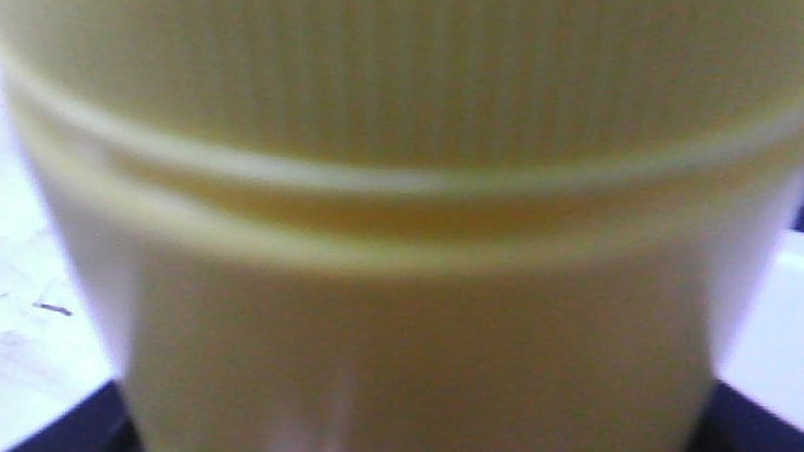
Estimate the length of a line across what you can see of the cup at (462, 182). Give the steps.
Actual span ≈ 17.9 cm
Edge pixels: (39, 182), (800, 182)
Apparent span = 800 - 39 = 761 px
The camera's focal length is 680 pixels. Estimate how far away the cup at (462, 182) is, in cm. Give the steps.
Depth = focal length * actual span / apparent span = 680 * 17.9 / 761 = 16.0 cm
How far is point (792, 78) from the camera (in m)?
0.162
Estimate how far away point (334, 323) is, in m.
0.094
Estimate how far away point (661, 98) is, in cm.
16.3
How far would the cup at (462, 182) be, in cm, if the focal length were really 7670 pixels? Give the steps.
Depth = focal length * actual span / apparent span = 7670 * 17.9 / 761 = 180.4 cm
